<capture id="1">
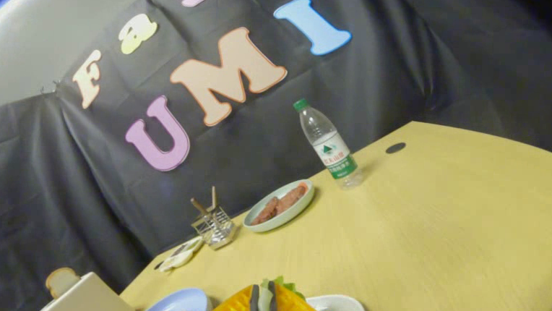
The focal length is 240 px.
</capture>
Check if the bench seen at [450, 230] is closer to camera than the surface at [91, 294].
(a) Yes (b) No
(a)
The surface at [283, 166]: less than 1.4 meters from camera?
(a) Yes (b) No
(a)
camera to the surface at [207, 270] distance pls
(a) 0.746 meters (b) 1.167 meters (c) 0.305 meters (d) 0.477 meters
(d)
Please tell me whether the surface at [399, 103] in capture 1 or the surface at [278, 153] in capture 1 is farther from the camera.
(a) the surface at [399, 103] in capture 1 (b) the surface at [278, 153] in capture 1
(b)
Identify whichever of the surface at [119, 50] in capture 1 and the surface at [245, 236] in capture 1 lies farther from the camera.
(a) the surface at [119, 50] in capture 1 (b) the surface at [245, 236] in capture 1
(a)
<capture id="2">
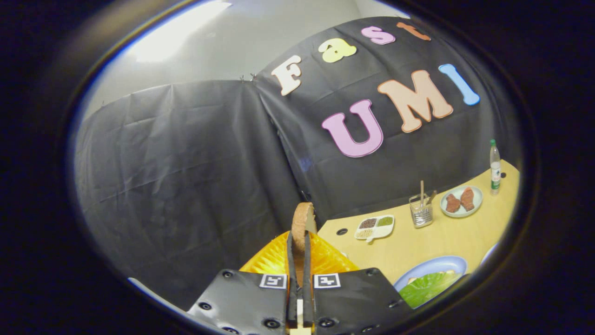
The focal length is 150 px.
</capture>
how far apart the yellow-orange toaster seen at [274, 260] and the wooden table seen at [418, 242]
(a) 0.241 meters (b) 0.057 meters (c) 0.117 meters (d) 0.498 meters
(d)
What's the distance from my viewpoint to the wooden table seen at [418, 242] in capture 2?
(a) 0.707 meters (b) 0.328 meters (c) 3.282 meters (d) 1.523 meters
(b)
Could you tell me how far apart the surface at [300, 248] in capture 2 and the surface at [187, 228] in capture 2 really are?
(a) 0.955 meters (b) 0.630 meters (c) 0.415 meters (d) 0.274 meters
(b)
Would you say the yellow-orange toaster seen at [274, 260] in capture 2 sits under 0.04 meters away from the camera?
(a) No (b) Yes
(a)
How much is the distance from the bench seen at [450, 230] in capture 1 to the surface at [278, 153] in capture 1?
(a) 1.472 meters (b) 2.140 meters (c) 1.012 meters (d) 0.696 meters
(d)
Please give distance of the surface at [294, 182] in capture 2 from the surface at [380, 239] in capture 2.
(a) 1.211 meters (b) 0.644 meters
(b)
